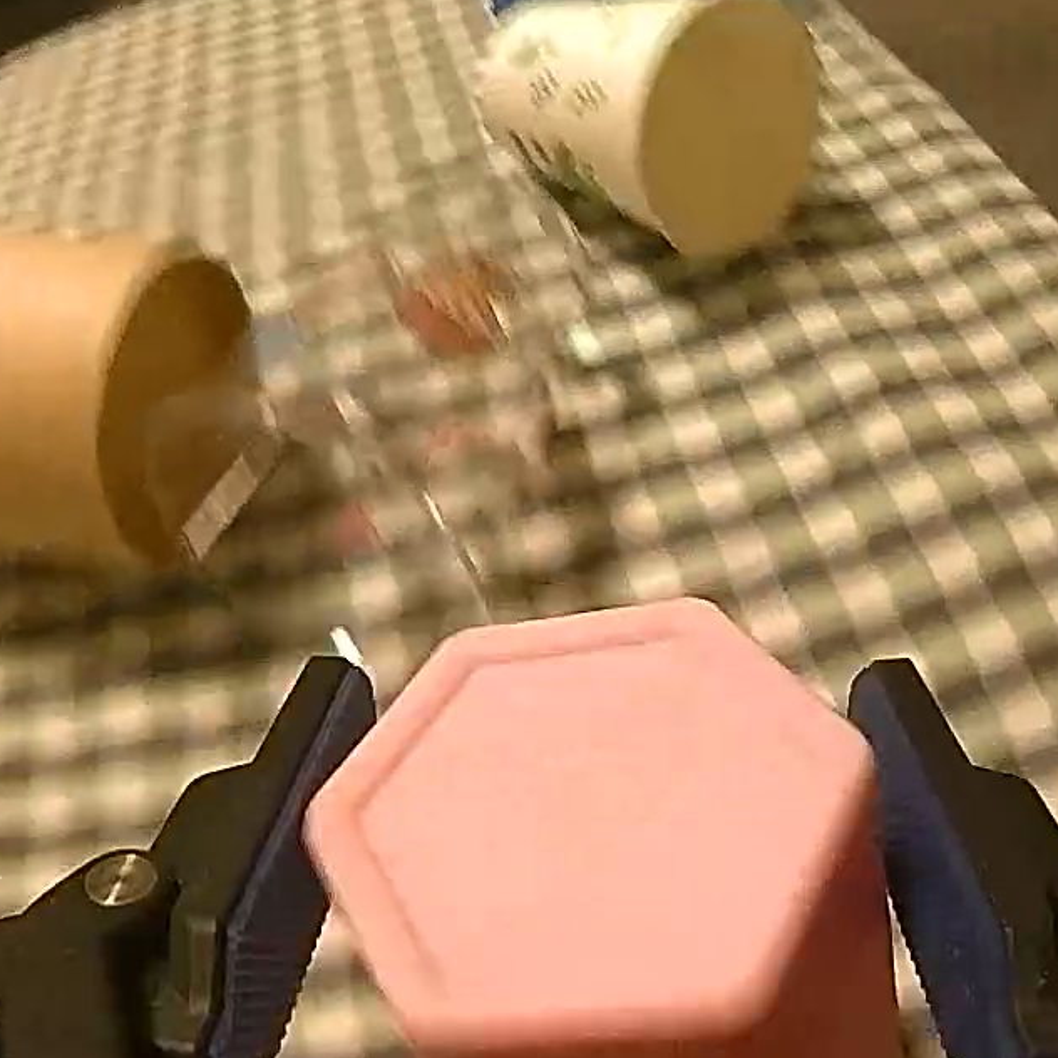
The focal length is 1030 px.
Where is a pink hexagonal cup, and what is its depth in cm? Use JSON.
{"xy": [630, 931], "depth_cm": 7.3}
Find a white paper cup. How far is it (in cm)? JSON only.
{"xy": [663, 111], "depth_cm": 23.8}
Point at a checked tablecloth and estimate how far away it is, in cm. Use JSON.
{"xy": [981, 479], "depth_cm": 21.9}
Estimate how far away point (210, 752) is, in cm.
19.5
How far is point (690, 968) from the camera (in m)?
0.07
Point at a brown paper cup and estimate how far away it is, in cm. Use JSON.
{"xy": [10, 395], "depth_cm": 18.1}
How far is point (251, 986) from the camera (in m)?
0.07
